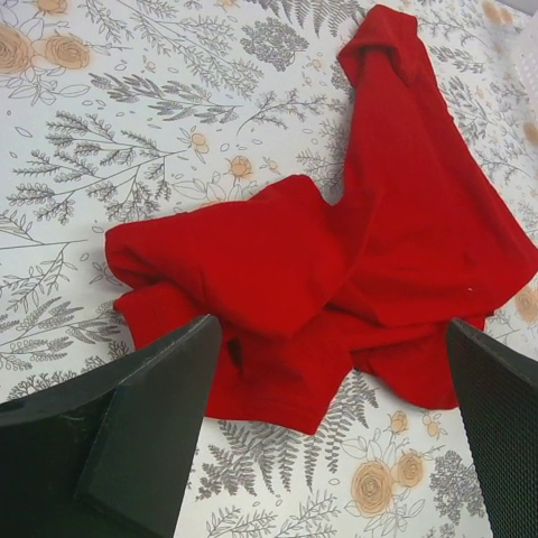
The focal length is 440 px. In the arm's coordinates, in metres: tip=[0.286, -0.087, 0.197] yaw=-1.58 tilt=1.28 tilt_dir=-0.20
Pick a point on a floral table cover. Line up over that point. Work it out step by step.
Floral table cover: at (131, 109)
Spot straight below the gripper: (186, 378)
Gap right in the image ≈ -0.064 m
Gap up in the image ≈ 0.190 m
Image right, in the arm's axes = (cos(yaw), sin(yaw)) = (cos(-1.58), sin(-1.58)) = (-0.009, -1.000)
Image up, in the arm's axes = (-sin(yaw), cos(yaw)) = (1.000, -0.009)
Move = gap right · image right + gap up · image up = -0.064 · (-0.009, -1.000) + 0.190 · (1.000, -0.009) = (0.191, 0.062) m
Target = tip + move = (0.286, -0.087) + (0.191, 0.062) = (0.477, -0.025) m
Length of the move = √(0.191² + 0.062²) = 0.201 m
Lined up to begin with (within 0.02 m)? 0.201 ≥ 0.02, so no
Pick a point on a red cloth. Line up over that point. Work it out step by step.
Red cloth: at (317, 288)
Spot straight below the gripper: (186, 378)
Gap right in the image ≈ 0.065 m
Gap up in the image ≈ 0.059 m
Image right, in the arm's axes = (cos(yaw), sin(yaw)) = (cos(-1.58), sin(-1.58)) = (-0.009, -1.000)
Image up, in the arm's axes = (-sin(yaw), cos(yaw)) = (1.000, -0.009)
Move = gap right · image right + gap up · image up = 0.065 · (-0.009, -1.000) + 0.059 · (1.000, -0.009) = (0.058, -0.066) m
Target = tip + move = (0.286, -0.087) + (0.058, -0.066) = (0.344, -0.153) m
Length of the move = √(0.058² + (-0.066)²) = 0.088 m
Lined up to begin with (within 0.02 m)? 0.088 ≥ 0.02, so no
